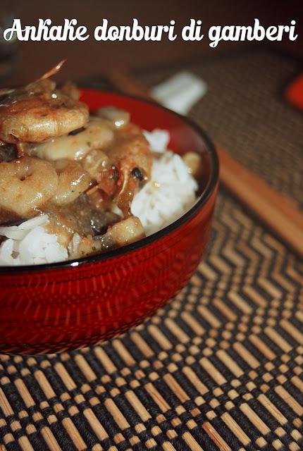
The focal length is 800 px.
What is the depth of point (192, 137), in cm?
42.0
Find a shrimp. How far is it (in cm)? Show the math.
Position in the image: (129, 166)
Edge pixels: (124, 216), (135, 126)
Apparent span = √((135 - 124)² + (216 - 126)²) = 91 px
True span ≈ 4.3 cm
Distance from the camera = focal length × true span / apparent span = 800 × 4.3 / 91 = 37.8 cm
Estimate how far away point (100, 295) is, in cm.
32.9
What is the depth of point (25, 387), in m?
0.355
